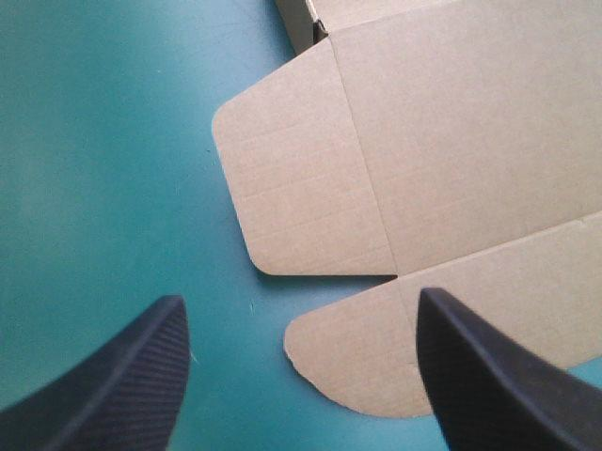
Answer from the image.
Please report how much more distance separates the camera from pixel (229, 71) than from pixel (62, 351). In millimetres, please. A rough figure will do. Number only.
79
The box near (470, 168) vs pixel (169, 418): is the first one nearer the camera?
no
Find the depth of pixel (548, 67). In millimetres, please. A rough figure will do. Number only.
365
